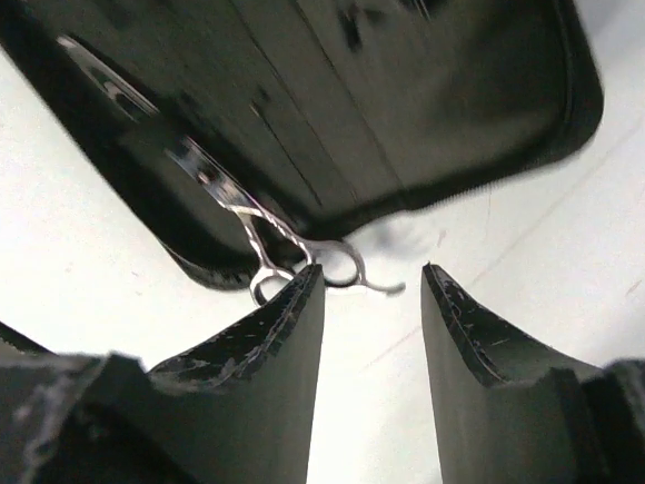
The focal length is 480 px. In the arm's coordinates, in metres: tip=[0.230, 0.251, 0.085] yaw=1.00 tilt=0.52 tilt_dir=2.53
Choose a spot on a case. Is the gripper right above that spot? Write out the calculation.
Case: at (399, 84)
Going straight down, the gripper lands at: (369, 202)
Gap right in the image ≈ 0.012 m
Gap up in the image ≈ 0.052 m
Image right, in the arm's axes = (cos(yaw), sin(yaw)) = (cos(1.00), sin(1.00)) = (0.540, 0.841)
Image up, in the arm's axes = (-sin(yaw), cos(yaw)) = (-0.841, 0.540)
Move = gap right × image right + gap up × image up = 0.012 × (0.540, 0.841) + 0.052 × (-0.841, 0.540) = (-0.037, 0.038) m
Target = tip + move = (0.230, 0.251) + (-0.037, 0.038) = (0.193, 0.289) m
Distance to move = √((-0.037)² + 0.038²) = 0.053 m
Lined up (within 0.02 m)? 0.053 ≥ 0.02, so no
